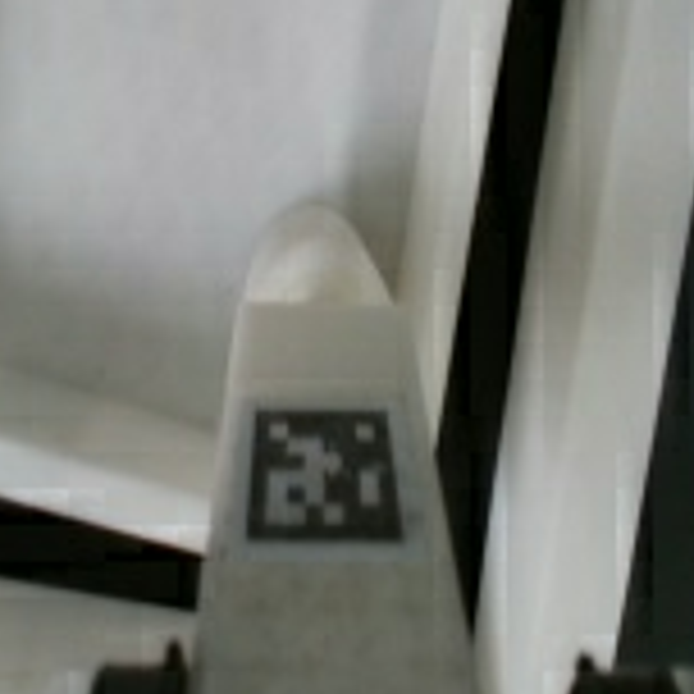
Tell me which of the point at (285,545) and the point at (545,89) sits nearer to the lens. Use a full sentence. Checking the point at (285,545) against the point at (545,89), the one with less depth is the point at (285,545).
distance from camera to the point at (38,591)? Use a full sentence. Looking through the camera, the point at (38,591) is about 167 mm away.
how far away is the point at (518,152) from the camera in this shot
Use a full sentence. Along the camera's viewing axis, the point at (518,152) is 175 mm out.
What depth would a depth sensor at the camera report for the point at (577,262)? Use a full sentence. Seen from the camera, the point at (577,262) lies at a depth of 155 mm.
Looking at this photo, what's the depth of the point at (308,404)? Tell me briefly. The point at (308,404) sits 92 mm from the camera.
